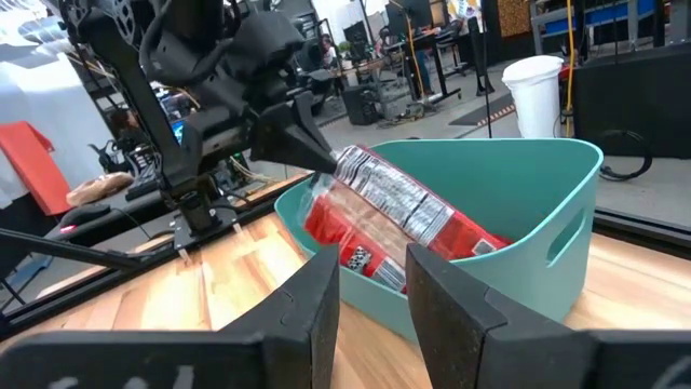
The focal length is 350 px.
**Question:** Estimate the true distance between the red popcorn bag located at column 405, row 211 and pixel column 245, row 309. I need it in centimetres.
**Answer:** approx. 25.2cm

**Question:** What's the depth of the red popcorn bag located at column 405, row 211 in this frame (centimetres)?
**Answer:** approx. 27.1cm

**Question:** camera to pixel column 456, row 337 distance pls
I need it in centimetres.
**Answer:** approx. 7.0cm

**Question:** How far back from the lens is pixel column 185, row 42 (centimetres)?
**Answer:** approx. 31.3cm

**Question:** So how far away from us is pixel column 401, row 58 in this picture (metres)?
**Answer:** approx. 3.806m

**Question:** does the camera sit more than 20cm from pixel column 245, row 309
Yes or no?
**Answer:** yes

